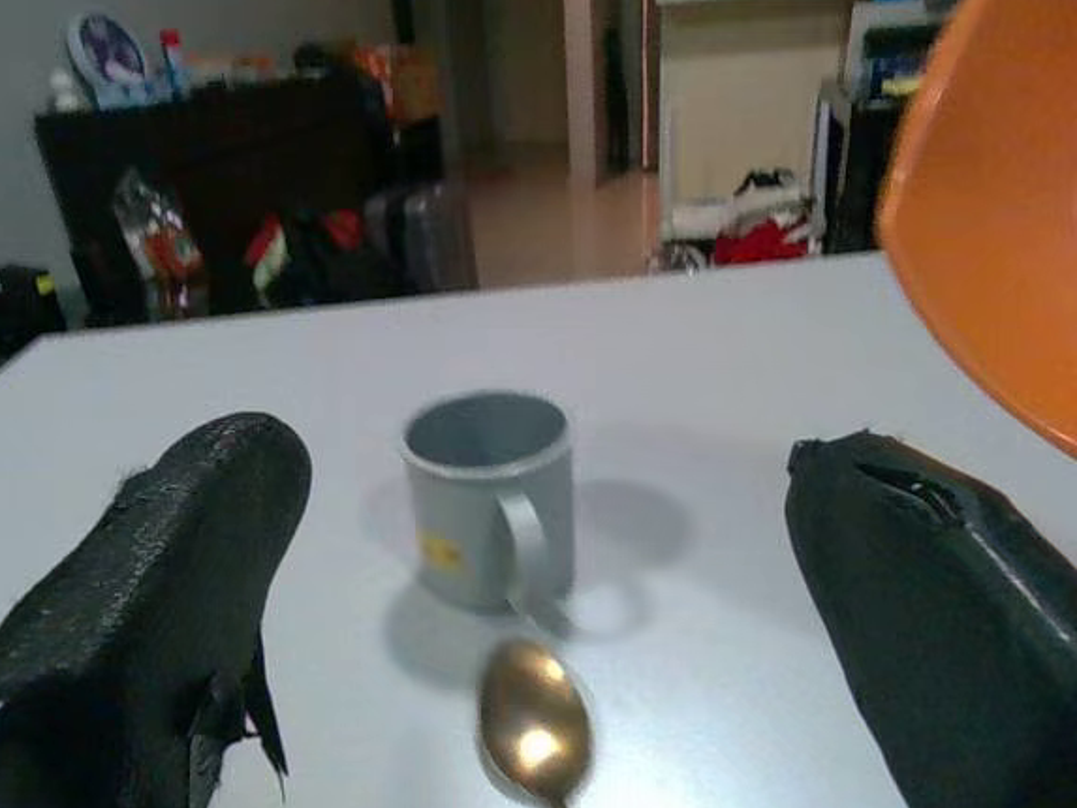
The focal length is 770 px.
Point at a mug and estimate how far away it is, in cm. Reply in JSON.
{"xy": [485, 453], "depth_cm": 38.6}
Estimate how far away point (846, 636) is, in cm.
8.4
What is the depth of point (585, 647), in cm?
32.5
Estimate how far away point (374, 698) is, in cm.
31.0
